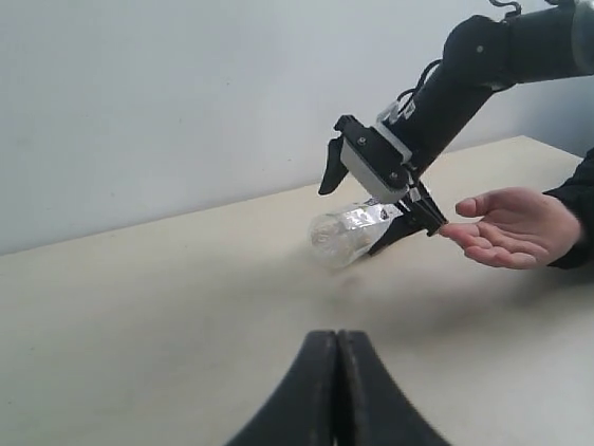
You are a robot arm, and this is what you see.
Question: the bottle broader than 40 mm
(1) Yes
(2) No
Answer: (1) Yes

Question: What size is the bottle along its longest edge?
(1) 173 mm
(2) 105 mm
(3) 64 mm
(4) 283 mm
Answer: (2) 105 mm

